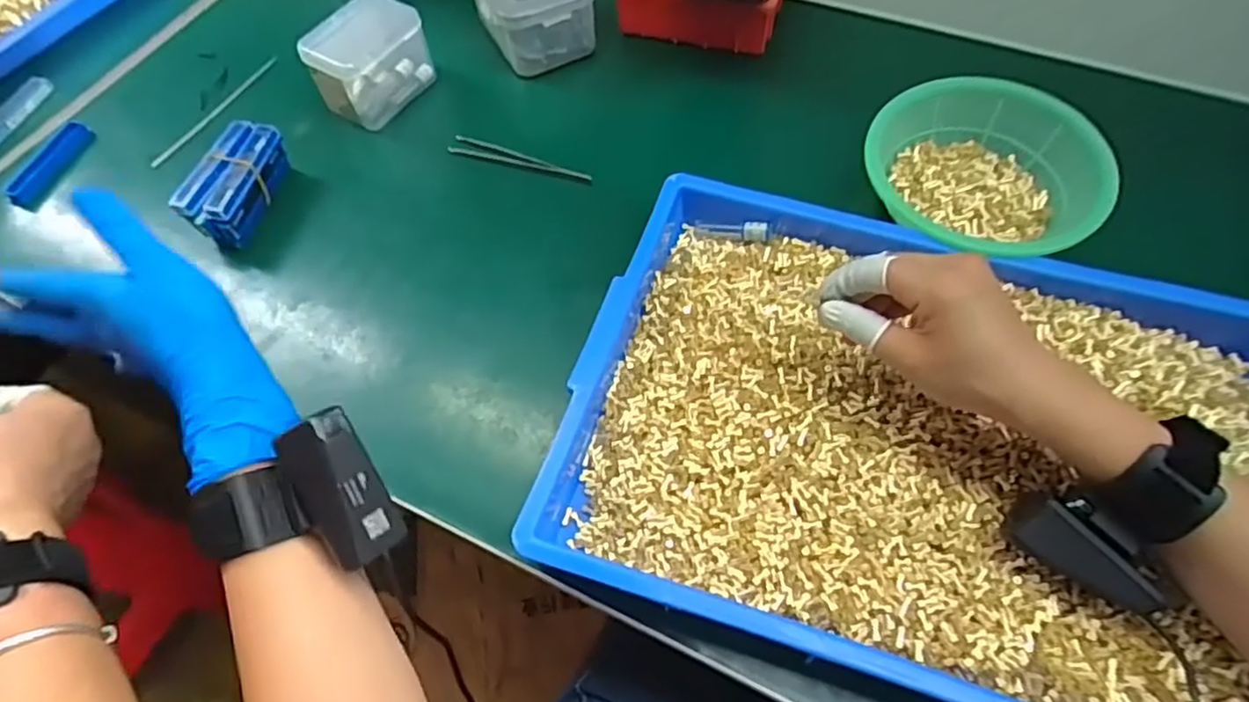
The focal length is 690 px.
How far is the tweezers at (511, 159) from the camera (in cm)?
57.9
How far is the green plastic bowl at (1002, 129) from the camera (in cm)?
50.8
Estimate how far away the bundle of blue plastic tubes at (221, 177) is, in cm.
55.0
